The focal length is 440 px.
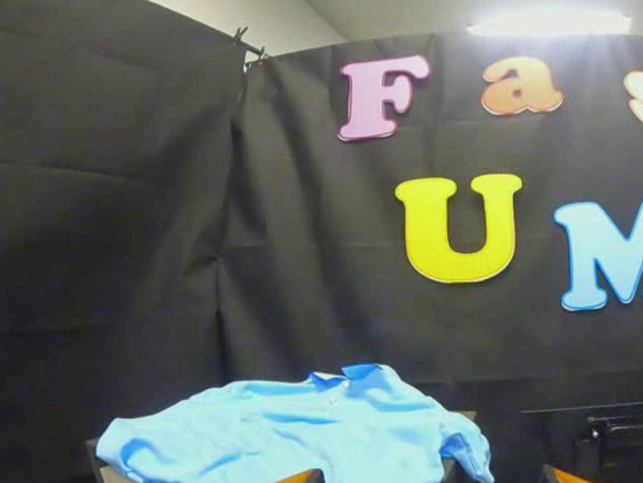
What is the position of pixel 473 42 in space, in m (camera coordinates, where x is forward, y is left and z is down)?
(1.201, -0.419, -0.739)

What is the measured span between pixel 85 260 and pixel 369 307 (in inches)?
26.74

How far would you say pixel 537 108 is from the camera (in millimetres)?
1067

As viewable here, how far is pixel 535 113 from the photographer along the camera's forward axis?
42.02 inches

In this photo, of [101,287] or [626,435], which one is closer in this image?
[626,435]

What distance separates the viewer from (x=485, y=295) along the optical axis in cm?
98.6

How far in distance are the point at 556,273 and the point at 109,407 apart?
1075 mm

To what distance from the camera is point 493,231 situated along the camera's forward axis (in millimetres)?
1019

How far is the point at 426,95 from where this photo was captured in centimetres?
118.5

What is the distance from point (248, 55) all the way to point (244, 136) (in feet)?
1.584

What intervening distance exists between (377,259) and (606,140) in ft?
2.342

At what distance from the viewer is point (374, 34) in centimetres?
298.7

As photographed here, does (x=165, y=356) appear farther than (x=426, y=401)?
Yes

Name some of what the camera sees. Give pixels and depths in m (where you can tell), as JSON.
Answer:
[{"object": "light blue garment", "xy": [300, 440], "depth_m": 0.374}, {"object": "black cloth wall", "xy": [18, 247]}]

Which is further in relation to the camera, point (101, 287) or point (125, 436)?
point (101, 287)

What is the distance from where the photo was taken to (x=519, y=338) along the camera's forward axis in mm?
927

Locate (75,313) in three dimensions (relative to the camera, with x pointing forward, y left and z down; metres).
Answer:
(0.793, 0.517, 0.137)

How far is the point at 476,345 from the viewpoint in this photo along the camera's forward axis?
3.161ft
